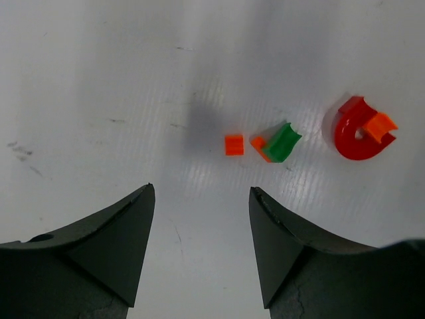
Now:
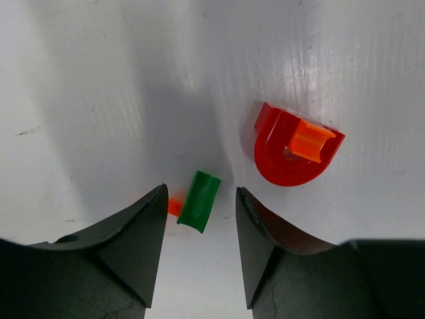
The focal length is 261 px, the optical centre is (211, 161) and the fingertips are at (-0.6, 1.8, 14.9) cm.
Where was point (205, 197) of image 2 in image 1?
[288, 142]
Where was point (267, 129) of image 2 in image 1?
[352, 113]
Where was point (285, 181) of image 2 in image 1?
[353, 156]
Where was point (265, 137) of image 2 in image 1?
[346, 119]
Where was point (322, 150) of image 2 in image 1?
[383, 135]
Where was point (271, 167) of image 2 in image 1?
[345, 144]
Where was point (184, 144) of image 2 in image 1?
[287, 101]
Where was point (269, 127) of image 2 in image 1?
[354, 111]
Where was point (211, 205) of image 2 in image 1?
[291, 148]
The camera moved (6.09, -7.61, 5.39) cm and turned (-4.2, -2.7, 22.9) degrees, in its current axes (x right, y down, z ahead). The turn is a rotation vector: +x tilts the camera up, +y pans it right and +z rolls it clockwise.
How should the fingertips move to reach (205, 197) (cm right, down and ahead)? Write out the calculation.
Same point in image 1: (288, 142)
Lens distortion: small
With the camera's turn undone = (288, 142) rotated by (4.2, 2.7, -22.9) degrees = (285, 91)
Parallax in y = 91 − 197 = -106 px
Pixels from centre = 91 − 161 = -70 px
Depth = (focal length × move down − pixels from centre × move ahead) / parallax = (261 × (-7.61) − (-70) × 5.39) / (-106) = (-1986.21 − (-377.3)) / (-106) = -1608.91 / (-106) = 15.2 cm
Right of the camera = (x − centre x) × depth / focal length = (205 − 211) × 15.2 / 261 = -0.3 cm
Down from the camera = (y − centre y) × depth / focal length = (197 − 161) × 15.2 / 261 = 2.1 cm
From the fingertips = (right, down, depth) − fingertips = (-0.3, 2.1, 15.2) − (-0.6, 1.8, 14.9) = (0.3, 0.3, 0.3) cm
Would closing now pinch that exact spot? yes
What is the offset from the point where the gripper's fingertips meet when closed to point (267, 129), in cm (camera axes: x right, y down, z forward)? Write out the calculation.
Same point in image 1: (352, 113)
Lens distortion: small
With the camera's turn undone = (352, 113) rotated by (4.2, 2.7, -22.9) degrees = (336, 35)
Parallax in y = 35 − 129 = -94 px
Pixels from centre = 35 − 161 = -126 px
Depth = (focal length × move down − pixels from centre × move ahead) / parallax = (261 × (-7.61) − (-126) × 5.39) / (-94) = (-1986.21 − (-679.14)) / (-94) = -1307.07 / (-94) = 13.9 cm
Right of the camera = (x − centre x) × depth / focal length = (267 − 211) × 13.9 / 261 = 3.0 cm
Down from the camera = (y − centre y) × depth / focal length = (129 − 161) × 13.9 / 261 = -1.7 cm
From the fingertips = (right, down, depth) − fingertips = (3.0, -1.7, 13.9) − (-0.6, 1.8, 14.9) = (3.6, -3.5, -1.0) cm
Would closing now pinch that exact spot? no
